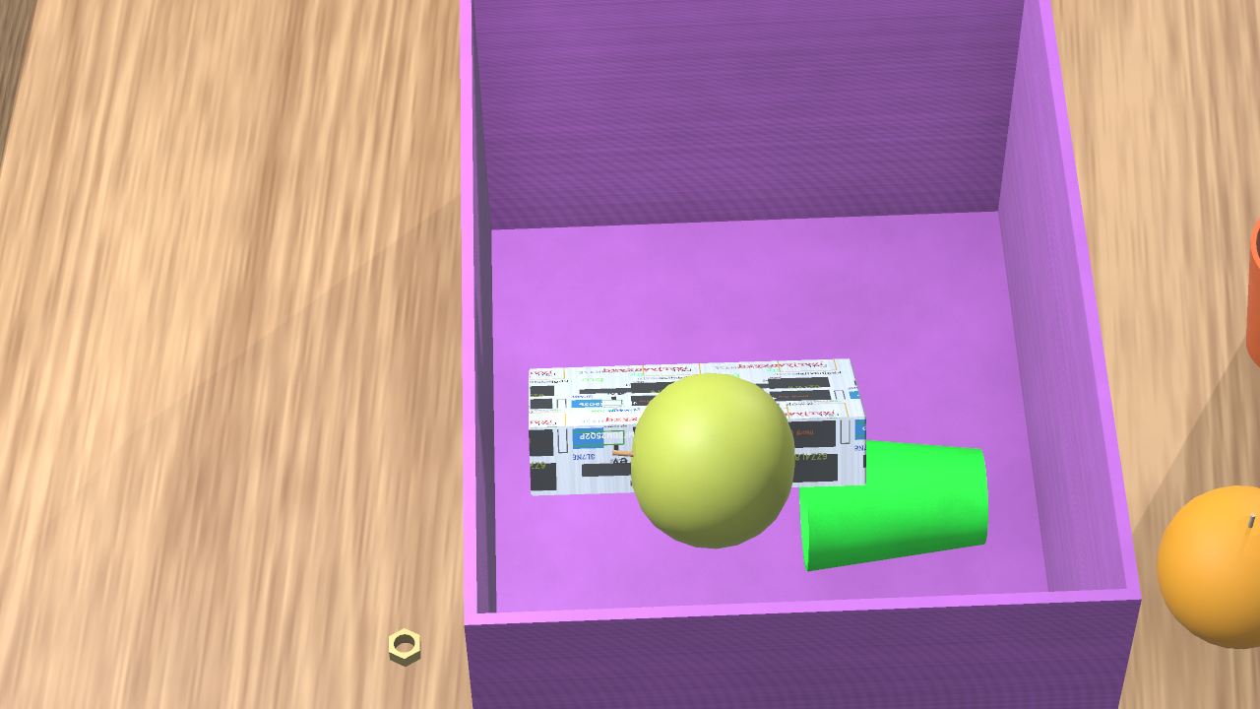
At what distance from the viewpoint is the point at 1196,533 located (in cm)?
162.2

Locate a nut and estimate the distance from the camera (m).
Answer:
(401,639), 1.669 m

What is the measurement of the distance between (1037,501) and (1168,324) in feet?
0.479

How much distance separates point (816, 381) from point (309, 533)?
28.8 cm

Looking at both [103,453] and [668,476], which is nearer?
[668,476]

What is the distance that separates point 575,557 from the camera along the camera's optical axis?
5.571 ft

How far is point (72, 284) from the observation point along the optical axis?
181.4 cm

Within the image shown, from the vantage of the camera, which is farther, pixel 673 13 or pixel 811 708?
pixel 673 13

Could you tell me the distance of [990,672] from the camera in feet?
4.825

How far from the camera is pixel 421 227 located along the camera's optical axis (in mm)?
1834

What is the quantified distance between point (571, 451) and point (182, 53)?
1.511ft

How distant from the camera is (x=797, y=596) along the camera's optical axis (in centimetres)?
168.2

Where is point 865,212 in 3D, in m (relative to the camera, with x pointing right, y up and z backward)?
(0.134, 0.081, -1.828)

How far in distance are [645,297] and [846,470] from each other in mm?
240

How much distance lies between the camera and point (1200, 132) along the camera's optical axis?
1.868 meters

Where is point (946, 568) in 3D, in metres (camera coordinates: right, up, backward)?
(0.166, -0.112, -1.691)

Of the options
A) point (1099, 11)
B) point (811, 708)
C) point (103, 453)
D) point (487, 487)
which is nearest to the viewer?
point (811, 708)

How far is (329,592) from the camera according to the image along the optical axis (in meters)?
1.691
